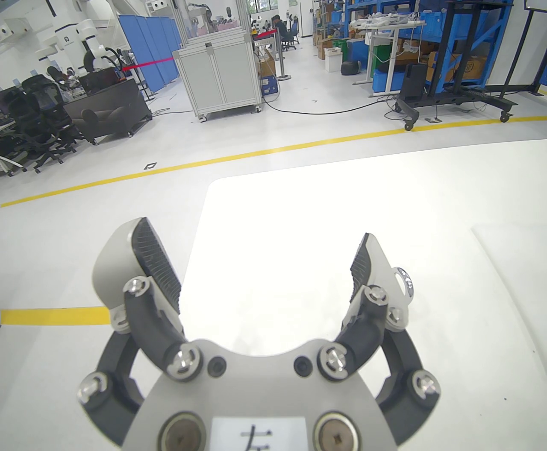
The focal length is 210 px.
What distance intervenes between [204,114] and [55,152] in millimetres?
2343

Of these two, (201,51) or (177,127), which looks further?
(177,127)

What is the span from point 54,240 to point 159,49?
666.2 cm

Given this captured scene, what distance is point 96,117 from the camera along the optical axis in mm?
2741

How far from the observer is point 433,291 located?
0.245 meters

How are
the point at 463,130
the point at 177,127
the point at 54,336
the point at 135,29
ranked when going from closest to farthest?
the point at 54,336 < the point at 463,130 < the point at 177,127 < the point at 135,29

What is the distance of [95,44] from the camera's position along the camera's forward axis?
240.8cm

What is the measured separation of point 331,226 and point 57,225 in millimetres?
2391

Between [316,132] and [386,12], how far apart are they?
3.088m

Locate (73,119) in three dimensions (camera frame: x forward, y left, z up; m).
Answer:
(2.733, 2.793, 1.550)

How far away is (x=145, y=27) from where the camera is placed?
498.5cm

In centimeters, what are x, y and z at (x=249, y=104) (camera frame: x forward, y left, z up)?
(273.0, 24.0, 165.7)

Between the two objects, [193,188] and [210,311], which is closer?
[210,311]

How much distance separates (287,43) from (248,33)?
5.043 meters

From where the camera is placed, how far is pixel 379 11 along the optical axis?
2898 mm

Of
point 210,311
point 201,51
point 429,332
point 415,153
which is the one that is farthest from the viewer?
point 201,51

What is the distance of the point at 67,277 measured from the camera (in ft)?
4.157

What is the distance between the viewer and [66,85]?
107.53 inches

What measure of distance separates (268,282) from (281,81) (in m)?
4.410

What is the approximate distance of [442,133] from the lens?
1.708m

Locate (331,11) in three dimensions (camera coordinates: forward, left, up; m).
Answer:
(4.583, -1.565, 5.251)

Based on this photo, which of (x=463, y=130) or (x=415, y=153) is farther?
(x=463, y=130)

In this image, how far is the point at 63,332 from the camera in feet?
3.160
